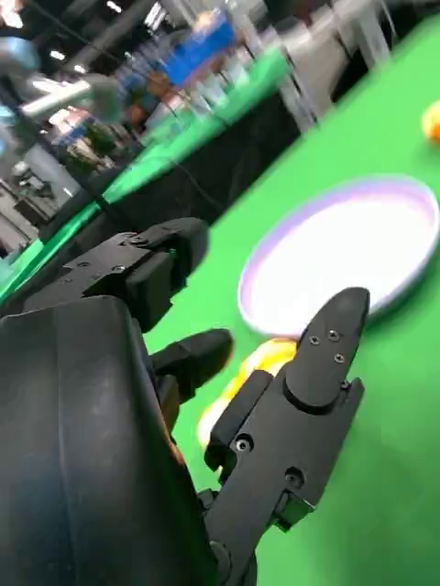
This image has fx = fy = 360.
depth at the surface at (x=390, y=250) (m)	0.31
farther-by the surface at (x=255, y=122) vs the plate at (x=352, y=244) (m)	0.78
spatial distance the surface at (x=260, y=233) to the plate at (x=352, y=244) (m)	0.18
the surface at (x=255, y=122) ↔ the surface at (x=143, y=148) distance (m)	0.38
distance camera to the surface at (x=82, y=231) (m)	0.97
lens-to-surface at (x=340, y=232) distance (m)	0.38
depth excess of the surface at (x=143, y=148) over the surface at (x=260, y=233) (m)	0.68
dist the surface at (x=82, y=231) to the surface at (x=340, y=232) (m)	0.78
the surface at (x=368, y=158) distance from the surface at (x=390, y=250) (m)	0.20
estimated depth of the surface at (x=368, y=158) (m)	0.46
